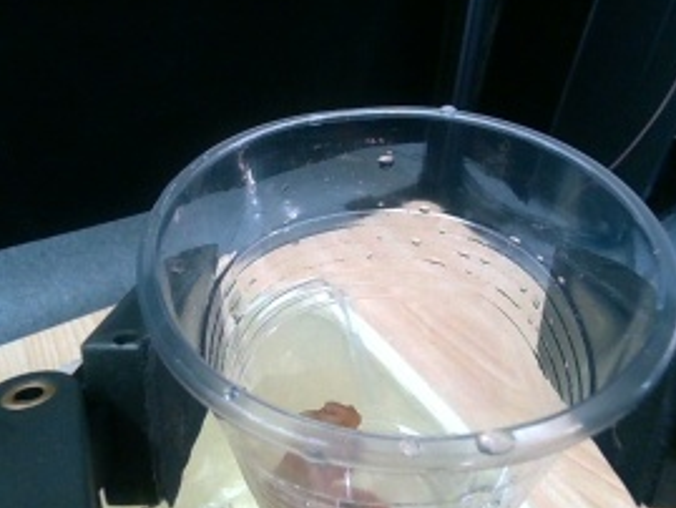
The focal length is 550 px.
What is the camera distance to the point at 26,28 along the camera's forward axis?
39.56 inches

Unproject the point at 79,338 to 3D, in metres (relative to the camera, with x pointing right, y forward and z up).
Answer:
(-0.212, 0.441, -0.069)

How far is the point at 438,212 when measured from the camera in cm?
13.5

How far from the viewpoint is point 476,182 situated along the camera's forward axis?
0.124m

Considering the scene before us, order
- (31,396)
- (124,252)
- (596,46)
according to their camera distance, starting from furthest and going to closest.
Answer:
(124,252) → (596,46) → (31,396)

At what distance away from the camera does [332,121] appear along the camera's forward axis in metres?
0.118

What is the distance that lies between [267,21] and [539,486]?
1.142m

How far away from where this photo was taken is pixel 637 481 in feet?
0.259

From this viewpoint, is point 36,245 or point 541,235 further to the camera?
point 36,245

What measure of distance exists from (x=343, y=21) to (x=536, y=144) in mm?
1330

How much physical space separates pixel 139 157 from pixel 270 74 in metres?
0.365

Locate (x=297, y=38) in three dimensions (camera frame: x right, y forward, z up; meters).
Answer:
(-0.095, 1.290, 0.507)

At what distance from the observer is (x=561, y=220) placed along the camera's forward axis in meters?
0.104

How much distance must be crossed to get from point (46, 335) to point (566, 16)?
1188mm

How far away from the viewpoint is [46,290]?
130.5 centimetres

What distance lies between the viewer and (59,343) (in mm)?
435

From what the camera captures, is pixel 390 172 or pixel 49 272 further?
pixel 49 272

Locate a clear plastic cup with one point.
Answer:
(400, 338)
